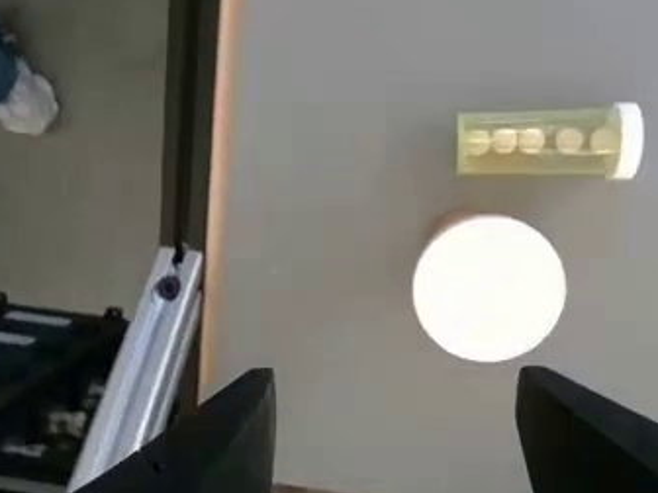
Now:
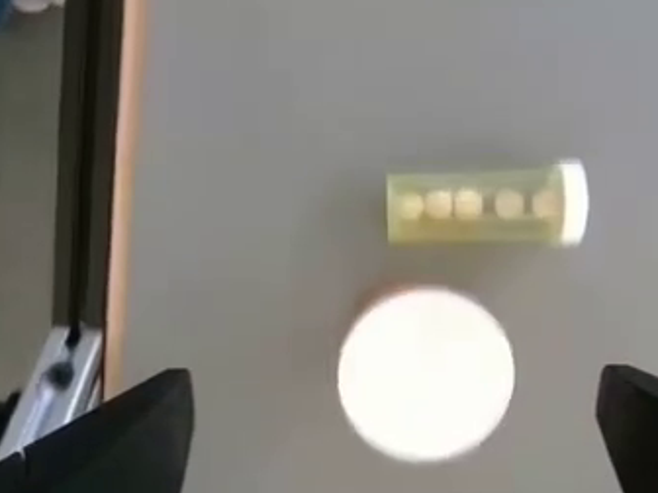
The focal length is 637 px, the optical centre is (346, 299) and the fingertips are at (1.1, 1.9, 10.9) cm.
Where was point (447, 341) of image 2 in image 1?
[508, 263]
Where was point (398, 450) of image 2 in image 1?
[461, 356]
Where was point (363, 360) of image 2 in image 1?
[434, 278]
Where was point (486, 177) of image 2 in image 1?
[550, 115]
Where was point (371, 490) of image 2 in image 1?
[433, 394]
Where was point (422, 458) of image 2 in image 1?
[481, 363]
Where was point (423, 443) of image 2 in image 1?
[484, 350]
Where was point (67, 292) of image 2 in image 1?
[172, 217]
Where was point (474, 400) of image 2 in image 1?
[530, 313]
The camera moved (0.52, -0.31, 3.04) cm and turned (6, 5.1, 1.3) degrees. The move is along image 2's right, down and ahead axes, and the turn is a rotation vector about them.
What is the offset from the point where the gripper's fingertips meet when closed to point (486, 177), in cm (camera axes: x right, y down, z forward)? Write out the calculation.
Same point in image 1: (550, 115)
Lens distortion: small
Without the rotation = (550, 115) rotated by (-6, -5.1, -1.3) degrees = (482, 185)
Disparity in y = 185 - 177 = 8 px, too small to triangulate
Estimated depth ~ 20.8 cm
Right of the camera = (x - centre x) * depth / focal length = (486 - 346) * 20.8 / 637 = 4.6 cm
Down from the camera = (y - centre y) * depth / focal length = (177 - 299) * 20.8 / 637 = -4.0 cm
Offset = (right, down, depth) - fingertips = (4.6, -4.0, 20.8) - (1.1, 1.9, 10.9) = (3.5, -5.9, 9.9) cm
Between the fingers? no
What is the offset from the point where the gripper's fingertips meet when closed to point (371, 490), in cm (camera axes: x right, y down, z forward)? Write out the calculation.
Same point in image 1: (433, 394)
Lens distortion: small
Without the rotation = (433, 394) rotated by (-6, -5.1, -1.3) degrees = (380, 461)
Disparity in y = 461 - 490 = -29 px
Pixels from centre = 461 - 299 = 162 px
Depth = (focal length * move down - pixels from centre * move ahead) / disparity = (637 * (-0.31) - 162 * 3.04) / (-29) = (-197.47 - 492.48) / (-29) = -689.95 / (-29) = 23.8 cm
Right of the camera = (x - centre x) * depth / focal length = (371 - 346) * 23.8 / 637 = 0.9 cm
Down from the camera = (y - centre y) * depth / focal length = (490 - 299) * 23.8 / 637 = 7.1 cm
Offset = (right, down, depth) - fingertips = (0.9, 7.1, 23.8) - (1.1, 1.9, 10.9) = (-0.2, 5.2, 12.9) cm
Between the fingers? no
